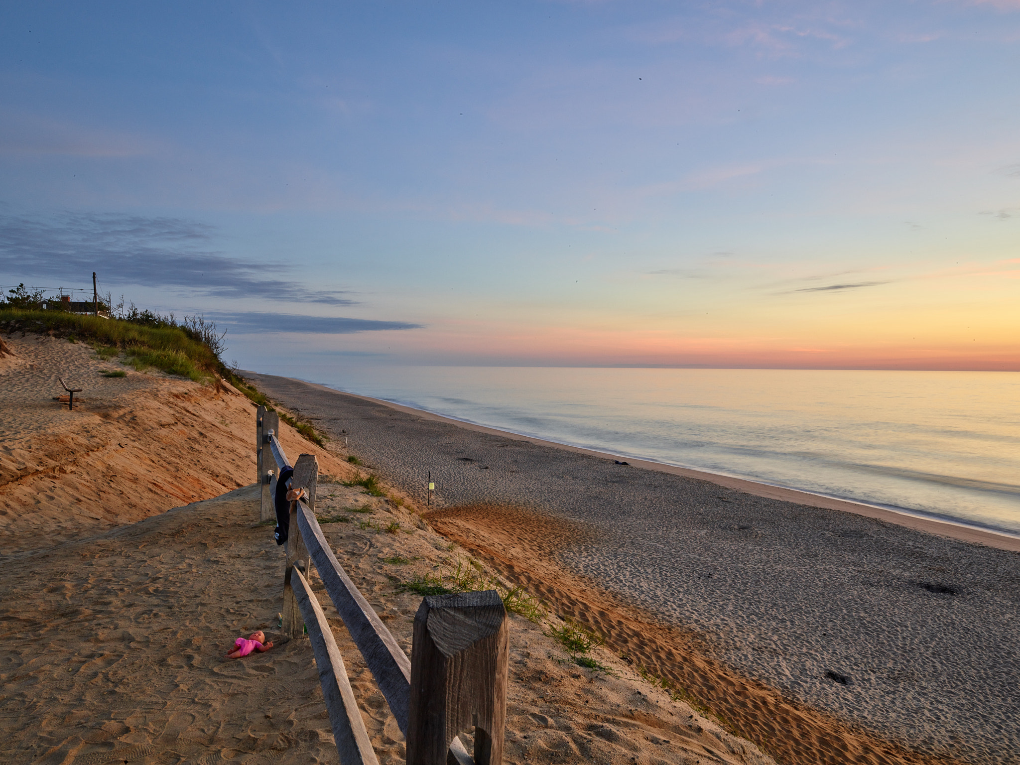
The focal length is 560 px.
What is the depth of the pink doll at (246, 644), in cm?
448.0
